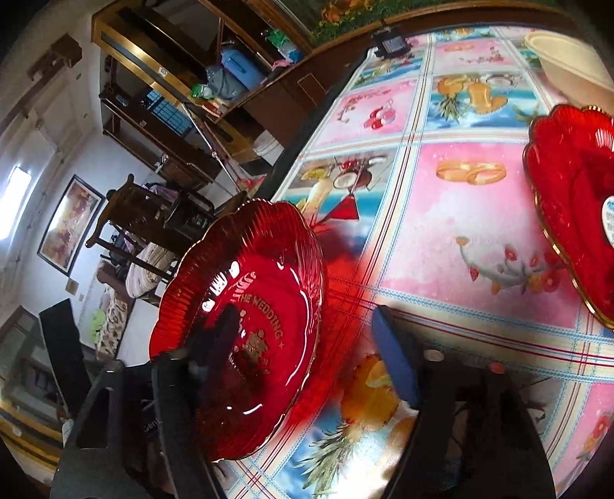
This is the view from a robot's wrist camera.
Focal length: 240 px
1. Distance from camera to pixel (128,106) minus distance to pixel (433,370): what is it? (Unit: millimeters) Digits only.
2151
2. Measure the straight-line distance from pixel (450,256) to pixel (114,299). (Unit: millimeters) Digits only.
4592
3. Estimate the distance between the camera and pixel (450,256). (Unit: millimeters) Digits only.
114
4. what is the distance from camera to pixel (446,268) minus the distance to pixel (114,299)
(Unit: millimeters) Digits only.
-2976
